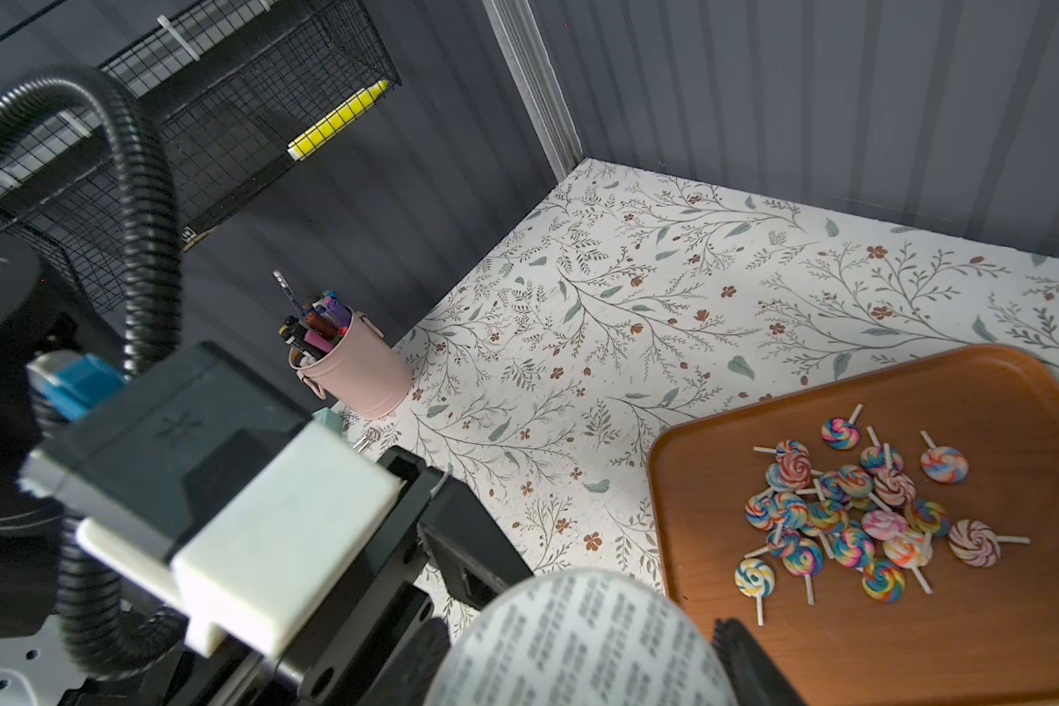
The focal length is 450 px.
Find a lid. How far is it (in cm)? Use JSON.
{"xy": [586, 691], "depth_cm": 6.7}
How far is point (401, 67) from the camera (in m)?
0.598
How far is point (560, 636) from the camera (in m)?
0.071
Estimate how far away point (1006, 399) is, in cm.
33.4
